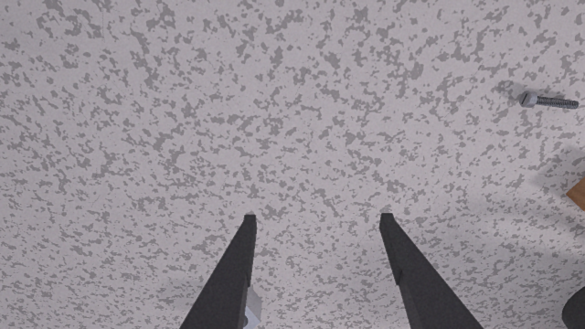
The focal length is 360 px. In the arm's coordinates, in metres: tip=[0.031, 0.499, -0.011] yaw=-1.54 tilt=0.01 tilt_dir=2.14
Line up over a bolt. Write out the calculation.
Bolt: pixel (533, 98)
Where the gripper would land: (311, 138)
Gap right in the picture ~ 0.123 m
Gap up in the picture ~ 0.028 m
Picture right, in the arm's axes = (cos(yaw), sin(yaw)) = (cos(-1.54), sin(-1.54)) = (0.031, -1.000)
Picture up, in the arm's axes = (-sin(yaw), cos(yaw)) = (1.000, 0.031)
Move = gap right * picture right + gap up * picture up = 0.123 * (0.031, -1.000) + 0.028 * (1.000, 0.031) = (0.032, -0.122) m
Target = tip + move = (0.031, 0.499) + (0.032, -0.122) = (0.063, 0.377) m
Distance to move = sqrt(0.032**2 + (-0.122)**2) = 0.126 m
Already lined up (within 0.02 m)? 0.126 >= 0.02, so no
